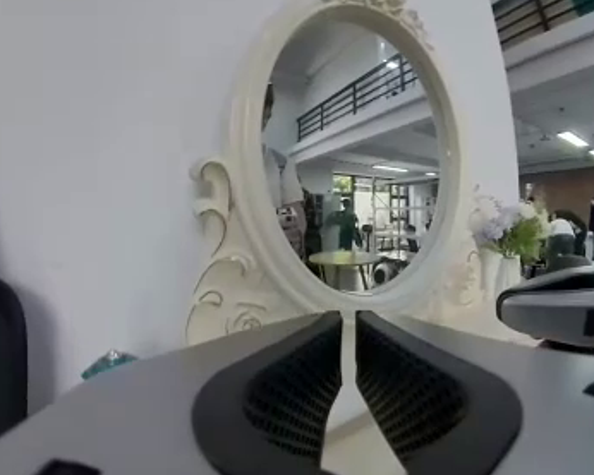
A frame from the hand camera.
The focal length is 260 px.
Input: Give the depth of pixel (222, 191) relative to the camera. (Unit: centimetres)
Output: It's roughly 34.5 centimetres from the lens.
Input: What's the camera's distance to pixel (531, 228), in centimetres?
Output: The camera is 49.3 centimetres from pixel (531, 228).
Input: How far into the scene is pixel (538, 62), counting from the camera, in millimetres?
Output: Roughly 1526 millimetres from the viewpoint.
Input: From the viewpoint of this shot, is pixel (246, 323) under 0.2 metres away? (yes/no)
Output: No
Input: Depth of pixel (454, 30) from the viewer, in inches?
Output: 20.1 inches.
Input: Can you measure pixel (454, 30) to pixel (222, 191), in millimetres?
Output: Approximately 790 millimetres.
